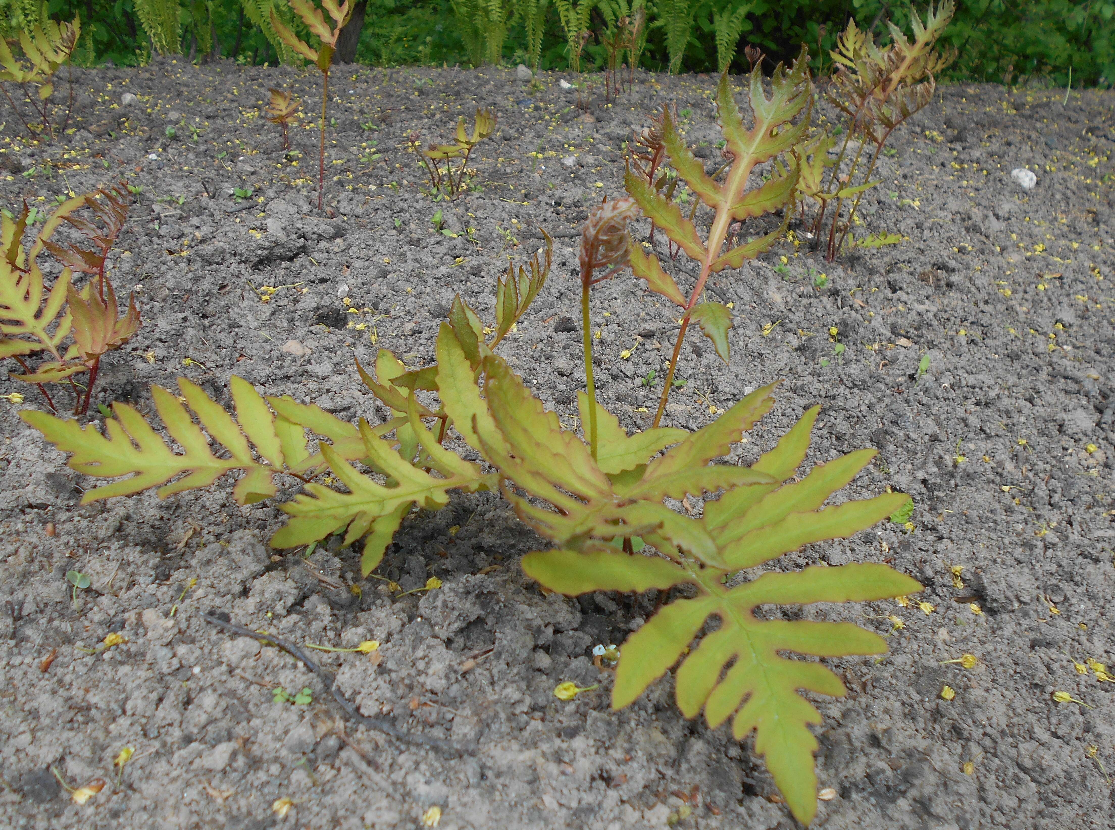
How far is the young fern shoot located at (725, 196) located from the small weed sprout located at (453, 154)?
They're about 393 millimetres apart.
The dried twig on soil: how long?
Approximately 157 millimetres.
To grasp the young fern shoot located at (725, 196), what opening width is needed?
I'd estimate 102 millimetres.
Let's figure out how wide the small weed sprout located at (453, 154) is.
I'd estimate 103 millimetres.
